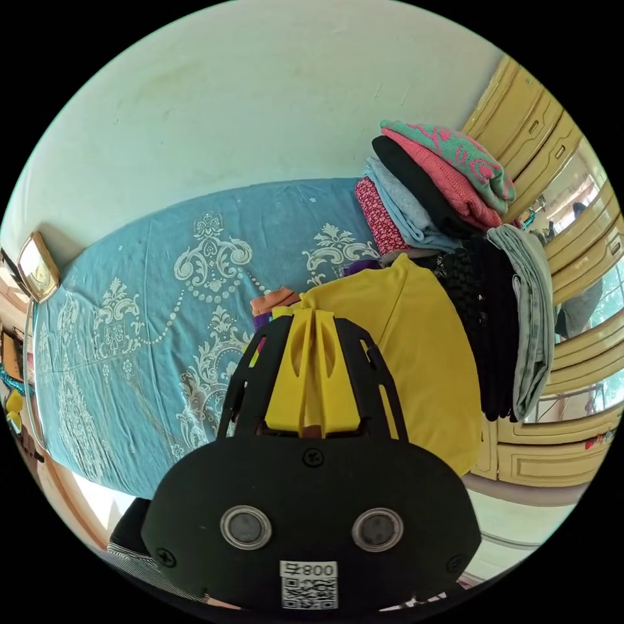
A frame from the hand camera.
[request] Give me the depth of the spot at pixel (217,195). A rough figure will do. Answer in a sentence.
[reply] Measured from the camera, the spot at pixel (217,195) is 0.69 meters away.
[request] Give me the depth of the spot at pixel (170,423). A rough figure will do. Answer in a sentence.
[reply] Measured from the camera, the spot at pixel (170,423) is 0.39 meters away.
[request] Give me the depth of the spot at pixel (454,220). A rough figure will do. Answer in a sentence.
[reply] Measured from the camera, the spot at pixel (454,220) is 0.43 meters away.
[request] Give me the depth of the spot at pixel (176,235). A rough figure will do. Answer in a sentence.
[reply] Measured from the camera, the spot at pixel (176,235) is 0.60 meters away.
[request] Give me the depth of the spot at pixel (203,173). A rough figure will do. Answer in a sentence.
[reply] Measured from the camera, the spot at pixel (203,173) is 0.58 meters away.
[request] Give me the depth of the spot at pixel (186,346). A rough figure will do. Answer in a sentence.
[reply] Measured from the camera, the spot at pixel (186,346) is 0.47 meters away.
